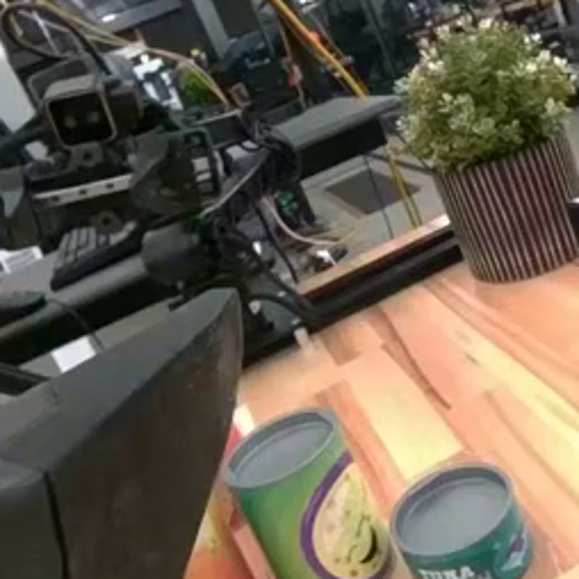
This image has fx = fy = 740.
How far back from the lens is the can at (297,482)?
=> 35.5 centimetres
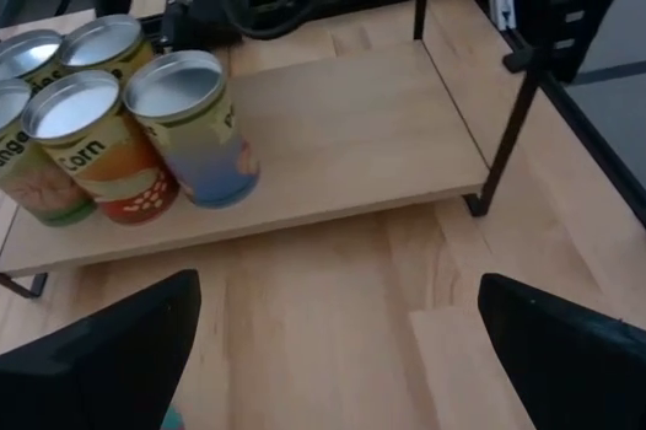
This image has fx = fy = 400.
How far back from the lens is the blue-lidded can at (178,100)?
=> 25.5 centimetres
